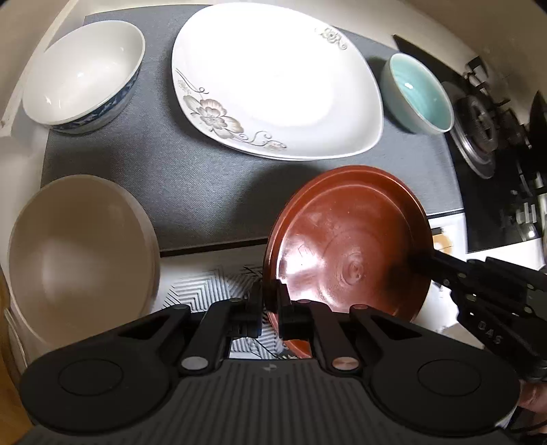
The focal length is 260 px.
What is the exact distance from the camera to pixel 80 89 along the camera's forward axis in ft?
0.535

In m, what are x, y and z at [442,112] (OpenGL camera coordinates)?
(0.240, 0.161, -0.266)

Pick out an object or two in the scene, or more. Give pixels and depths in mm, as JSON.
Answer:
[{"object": "grey mat", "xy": [212, 191], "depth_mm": 192}, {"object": "blue-patterned bowl", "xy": [82, 71], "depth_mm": 163}, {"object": "beige bowl", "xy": [78, 253], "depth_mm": 152}, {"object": "red-brown plate", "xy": [345, 239], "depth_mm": 162}, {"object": "stacked white floral plates", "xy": [274, 81], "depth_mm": 222}]

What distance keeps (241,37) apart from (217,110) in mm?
112

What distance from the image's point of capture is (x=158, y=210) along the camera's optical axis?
7.06 inches

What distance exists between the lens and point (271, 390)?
0.167 feet

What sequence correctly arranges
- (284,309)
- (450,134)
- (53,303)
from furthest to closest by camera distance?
(450,134)
(53,303)
(284,309)

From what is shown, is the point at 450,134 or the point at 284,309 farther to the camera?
the point at 450,134

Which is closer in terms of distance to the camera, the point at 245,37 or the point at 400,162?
the point at 245,37

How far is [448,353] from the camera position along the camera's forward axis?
5.3cm

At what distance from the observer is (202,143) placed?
19.5 cm

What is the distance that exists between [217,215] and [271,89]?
5.18 inches

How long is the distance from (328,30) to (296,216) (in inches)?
9.65

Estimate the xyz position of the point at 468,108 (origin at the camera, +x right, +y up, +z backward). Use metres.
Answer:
(0.344, 0.208, -0.303)

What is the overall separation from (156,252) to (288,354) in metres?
0.127

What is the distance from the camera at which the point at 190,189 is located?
0.188 m

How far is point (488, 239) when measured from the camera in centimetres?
31.8

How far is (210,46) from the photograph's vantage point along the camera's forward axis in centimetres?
20.3
